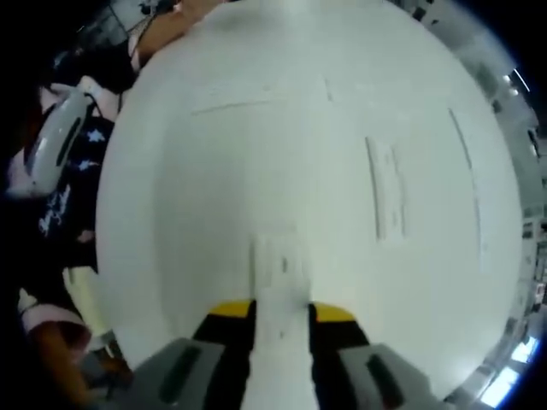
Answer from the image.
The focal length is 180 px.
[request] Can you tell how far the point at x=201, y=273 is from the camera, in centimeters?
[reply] About 13.5 centimetres
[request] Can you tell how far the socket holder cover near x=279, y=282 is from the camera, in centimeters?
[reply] About 11.9 centimetres
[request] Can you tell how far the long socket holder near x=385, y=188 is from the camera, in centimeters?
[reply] About 14.8 centimetres
